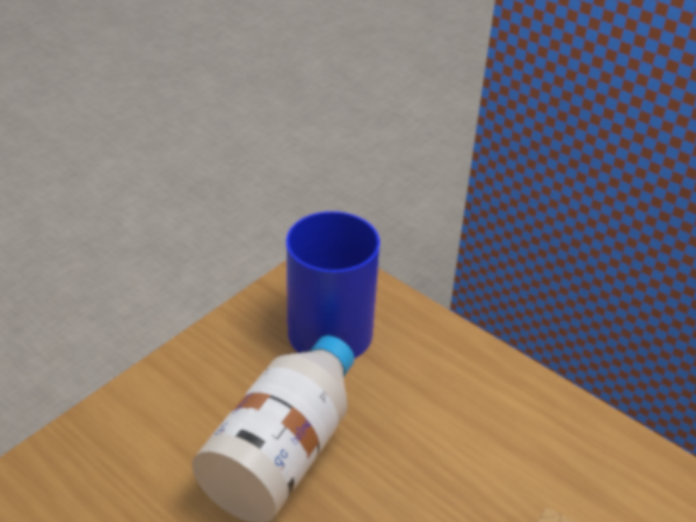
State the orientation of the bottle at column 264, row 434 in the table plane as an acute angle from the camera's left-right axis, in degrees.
62
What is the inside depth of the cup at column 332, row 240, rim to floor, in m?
0.091
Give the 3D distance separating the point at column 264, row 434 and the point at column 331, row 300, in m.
0.123
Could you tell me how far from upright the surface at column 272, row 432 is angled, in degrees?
69
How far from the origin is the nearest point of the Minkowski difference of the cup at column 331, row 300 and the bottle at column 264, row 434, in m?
0.011
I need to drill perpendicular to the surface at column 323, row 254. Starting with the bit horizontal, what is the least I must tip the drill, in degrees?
0
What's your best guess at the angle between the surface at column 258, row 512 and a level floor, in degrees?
90
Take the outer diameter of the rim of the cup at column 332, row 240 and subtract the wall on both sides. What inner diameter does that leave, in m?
0.063
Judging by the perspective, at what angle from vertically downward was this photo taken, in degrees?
49
